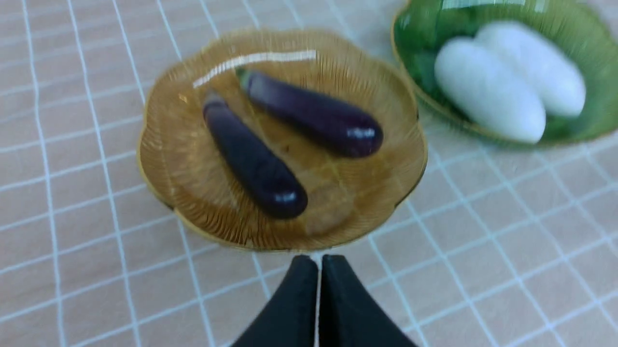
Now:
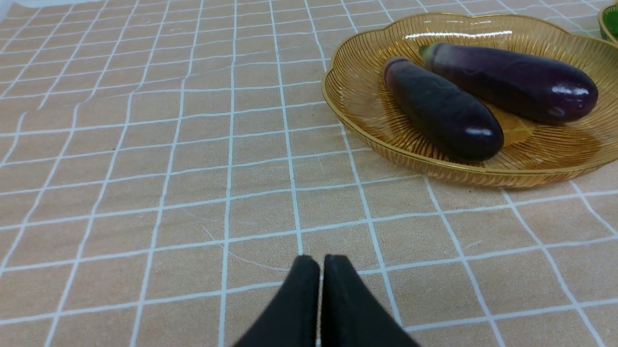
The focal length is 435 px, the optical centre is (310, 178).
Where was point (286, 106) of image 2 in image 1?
[106, 159]
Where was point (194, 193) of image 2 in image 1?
[22, 298]
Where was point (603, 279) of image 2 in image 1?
hidden
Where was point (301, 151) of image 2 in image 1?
[129, 221]
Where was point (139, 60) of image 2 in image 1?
out of view
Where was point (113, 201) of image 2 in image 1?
out of view
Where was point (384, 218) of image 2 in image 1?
[213, 293]
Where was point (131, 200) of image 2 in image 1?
out of view
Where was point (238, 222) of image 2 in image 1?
[73, 326]
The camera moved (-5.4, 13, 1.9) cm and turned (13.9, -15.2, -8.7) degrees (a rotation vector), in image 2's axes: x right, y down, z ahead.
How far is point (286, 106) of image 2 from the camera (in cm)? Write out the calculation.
Same point in image 1: (106, 159)
Lens distortion: small
Without the rotation = (106, 159) rotated by (-13.9, 15.2, 8.7) degrees = (229, 243)
Shift in y = 243 - 106 = 137 px
Pixels from centre = 243 - 178 = 65 px
Depth = (focal length · move down - pixels from centre · move ahead) / shift = (435 · 13 - 65 · 1.9) / 137 = (5655 - 123.5) / 137 = 5531.5 / 137 = 40.4 cm
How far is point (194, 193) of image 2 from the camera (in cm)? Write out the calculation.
Same point in image 1: (22, 298)
Lens distortion: small
Without the rotation = (22, 298) rotated by (-13.9, 15.2, 8.7) degrees = (129, 360)
Shift in y = 360 - 193 = 167 px
Pixels from centre = 360 - 178 = 182 px
Depth = (focal length · move down - pixels from centre · move ahead) / shift = (435 · 13 - 182 · 1.9) / 167 = (5655 - 345.8) / 167 = 5309.2 / 167 = 31.8 cm
